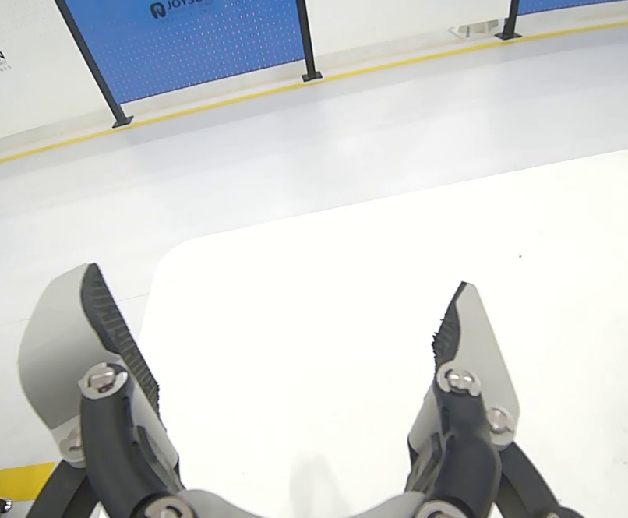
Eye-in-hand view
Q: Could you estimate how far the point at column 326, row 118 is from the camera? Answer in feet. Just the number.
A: 7.4
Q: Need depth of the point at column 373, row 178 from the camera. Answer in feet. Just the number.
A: 5.7
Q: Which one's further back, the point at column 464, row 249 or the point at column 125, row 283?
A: point at column 125, row 283
